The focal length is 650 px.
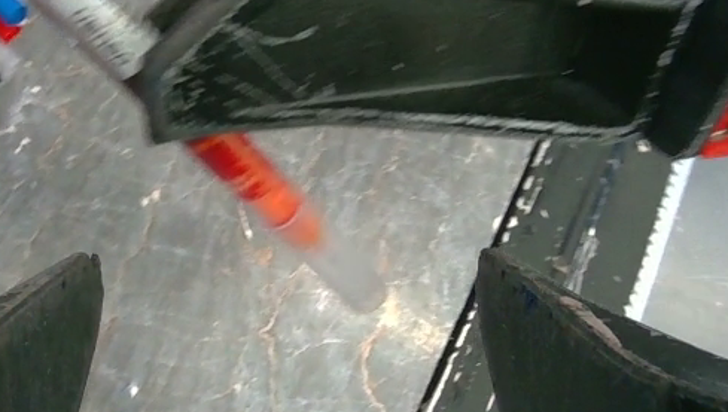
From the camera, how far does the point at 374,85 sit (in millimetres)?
103

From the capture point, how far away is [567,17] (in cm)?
10.7

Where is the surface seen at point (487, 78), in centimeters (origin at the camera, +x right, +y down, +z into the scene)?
(2.0, -2.1, 11.0)

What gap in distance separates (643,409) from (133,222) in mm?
326

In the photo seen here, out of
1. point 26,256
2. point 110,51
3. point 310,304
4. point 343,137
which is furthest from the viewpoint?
point 343,137

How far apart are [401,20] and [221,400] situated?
0.315 m

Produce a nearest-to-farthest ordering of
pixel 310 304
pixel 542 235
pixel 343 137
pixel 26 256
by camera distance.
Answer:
pixel 26 256, pixel 310 304, pixel 343 137, pixel 542 235

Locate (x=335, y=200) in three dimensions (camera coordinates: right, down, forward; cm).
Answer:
(-1.9, -0.4, 41.5)

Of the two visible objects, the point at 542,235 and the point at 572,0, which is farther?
the point at 542,235

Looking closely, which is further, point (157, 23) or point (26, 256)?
point (26, 256)

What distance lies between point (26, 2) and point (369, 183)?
238 mm

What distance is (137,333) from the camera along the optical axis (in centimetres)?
35.2

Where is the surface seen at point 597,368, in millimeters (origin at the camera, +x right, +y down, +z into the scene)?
(31, 22, 92)

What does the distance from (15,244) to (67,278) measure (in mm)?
251

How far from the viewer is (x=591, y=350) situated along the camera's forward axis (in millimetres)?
94

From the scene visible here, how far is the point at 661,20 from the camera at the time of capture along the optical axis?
99 millimetres

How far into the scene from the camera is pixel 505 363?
0.428ft

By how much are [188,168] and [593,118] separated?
11.99 inches

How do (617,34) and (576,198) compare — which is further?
(576,198)

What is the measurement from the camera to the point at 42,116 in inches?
13.69

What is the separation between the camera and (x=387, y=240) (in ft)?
1.400

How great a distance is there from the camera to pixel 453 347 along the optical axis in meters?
0.435

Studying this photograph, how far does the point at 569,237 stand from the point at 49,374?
1.403ft
